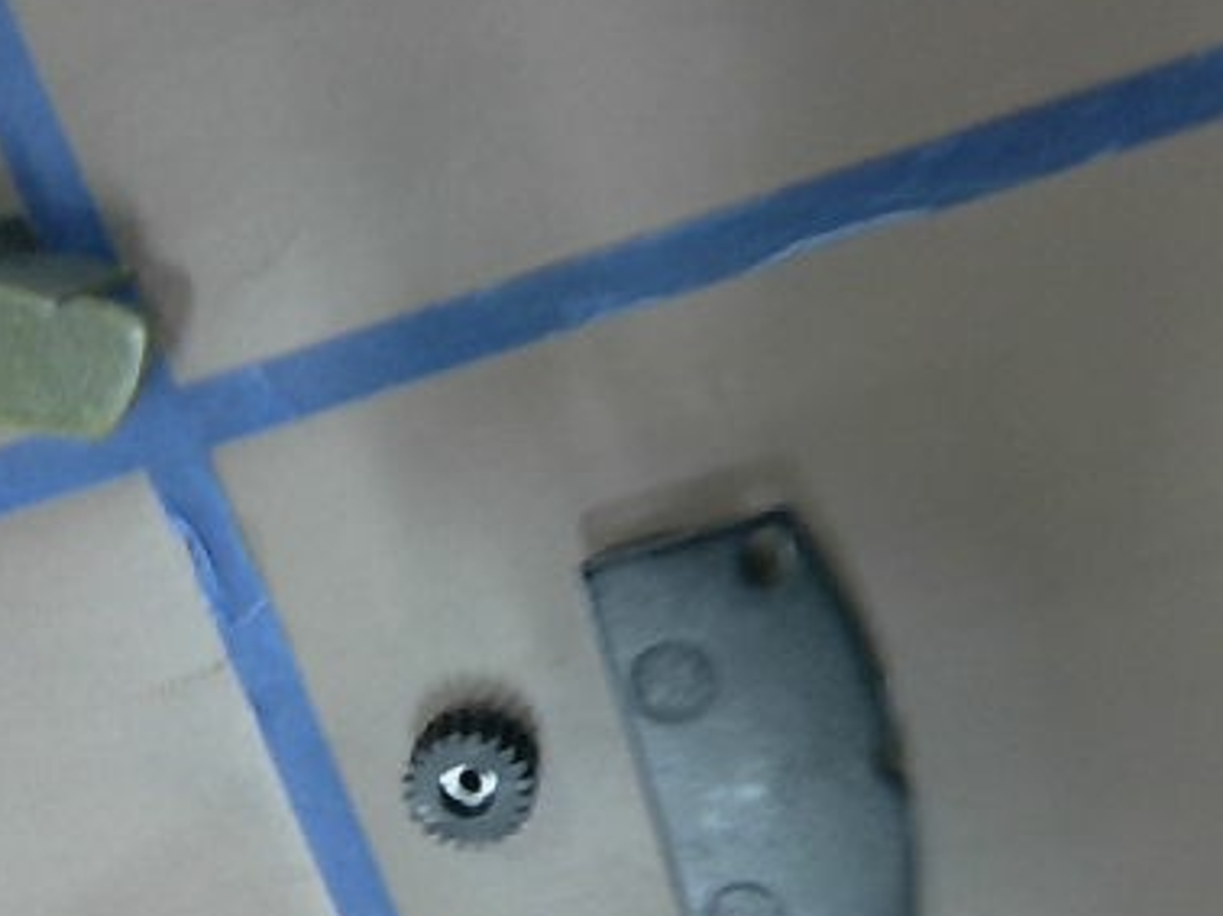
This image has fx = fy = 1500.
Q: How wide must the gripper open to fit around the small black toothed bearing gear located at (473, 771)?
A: ~2.1 cm
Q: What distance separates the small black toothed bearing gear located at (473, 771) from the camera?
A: ~24.7 cm
